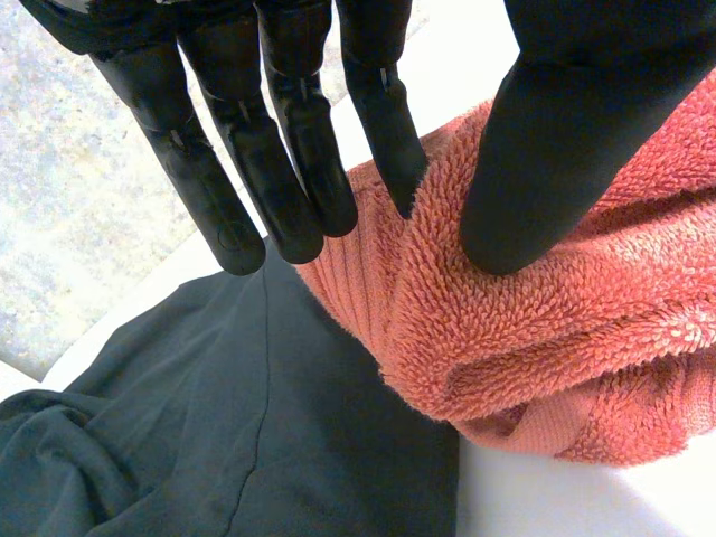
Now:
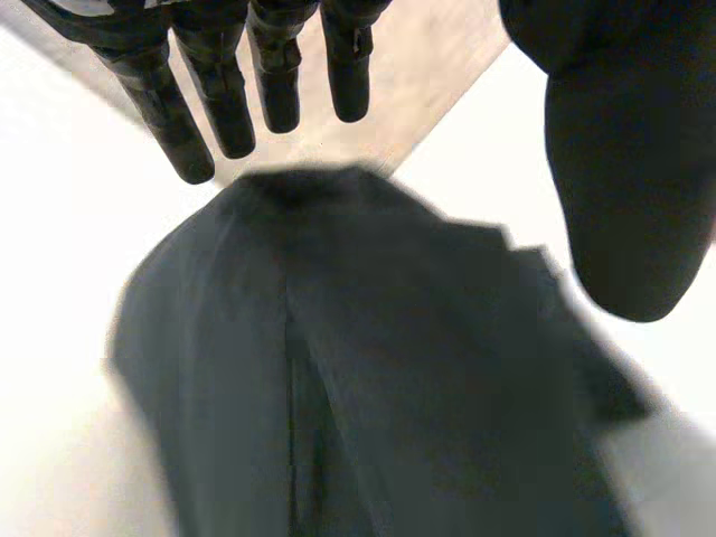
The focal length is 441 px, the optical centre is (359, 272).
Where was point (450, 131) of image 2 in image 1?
[193, 249]
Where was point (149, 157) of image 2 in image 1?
out of view
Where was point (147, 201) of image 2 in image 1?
out of view
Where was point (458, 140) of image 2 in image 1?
[193, 261]
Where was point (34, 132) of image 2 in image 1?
out of view
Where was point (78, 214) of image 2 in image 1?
out of view
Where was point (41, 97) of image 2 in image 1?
out of view
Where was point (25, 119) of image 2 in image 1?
out of view
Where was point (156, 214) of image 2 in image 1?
out of view
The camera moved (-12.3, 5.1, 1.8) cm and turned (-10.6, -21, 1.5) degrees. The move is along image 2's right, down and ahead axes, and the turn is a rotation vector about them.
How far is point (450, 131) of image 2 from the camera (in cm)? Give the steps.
Same point in image 1: (193, 249)
Lens distortion: small
With the camera's turn undone = (193, 249) rotated by (10.6, 21, -1.5) degrees = (359, 171)
Disparity in x = 359 - 450 = -91 px
Pixels from centre = 359 - 359 = 0 px
Depth = (focal length * move right - pixels from centre * move ahead) / disparity = (441 * (-12.3) - 0 * 1.8) / (-91) = (-5424.3 - 0) / (-91) = -5424.3 / (-91) = 59.6 cm
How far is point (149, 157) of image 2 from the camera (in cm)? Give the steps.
Same point in image 1: out of view, so can't triangulate
Estimated depth ~ 57.6 cm
